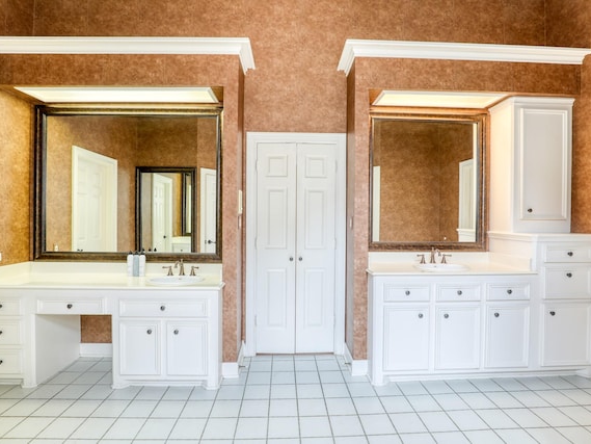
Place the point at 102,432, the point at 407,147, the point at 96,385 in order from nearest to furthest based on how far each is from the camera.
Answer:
the point at 102,432 → the point at 96,385 → the point at 407,147

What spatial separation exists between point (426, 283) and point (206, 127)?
235 centimetres

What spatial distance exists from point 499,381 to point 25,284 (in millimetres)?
3854

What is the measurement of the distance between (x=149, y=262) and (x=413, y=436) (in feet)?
8.36

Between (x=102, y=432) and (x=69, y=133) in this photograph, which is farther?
(x=69, y=133)

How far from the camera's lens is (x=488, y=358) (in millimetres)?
3121

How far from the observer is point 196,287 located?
2.94 m

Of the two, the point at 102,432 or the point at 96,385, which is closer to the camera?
the point at 102,432

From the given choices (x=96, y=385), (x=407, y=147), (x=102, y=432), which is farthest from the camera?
(x=407, y=147)

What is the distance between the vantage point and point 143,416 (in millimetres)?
2595

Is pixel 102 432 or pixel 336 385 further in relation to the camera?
pixel 336 385

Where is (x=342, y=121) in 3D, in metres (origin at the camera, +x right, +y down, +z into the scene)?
(0.46, -0.98, 3.78)

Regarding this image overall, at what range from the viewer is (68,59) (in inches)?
124

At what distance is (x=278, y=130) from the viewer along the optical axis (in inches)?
148

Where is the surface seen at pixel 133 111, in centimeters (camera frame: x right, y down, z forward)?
(-148, -101, 355)

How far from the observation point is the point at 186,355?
2.95 meters

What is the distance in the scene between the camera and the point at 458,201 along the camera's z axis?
12.2 feet

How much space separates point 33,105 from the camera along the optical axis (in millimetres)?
3536

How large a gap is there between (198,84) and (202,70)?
125 millimetres

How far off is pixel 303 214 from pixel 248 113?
43.8 inches

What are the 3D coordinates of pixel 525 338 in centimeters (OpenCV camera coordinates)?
(187, 95, 315)

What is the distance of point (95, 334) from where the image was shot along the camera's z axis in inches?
145

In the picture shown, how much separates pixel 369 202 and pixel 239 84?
1.50m
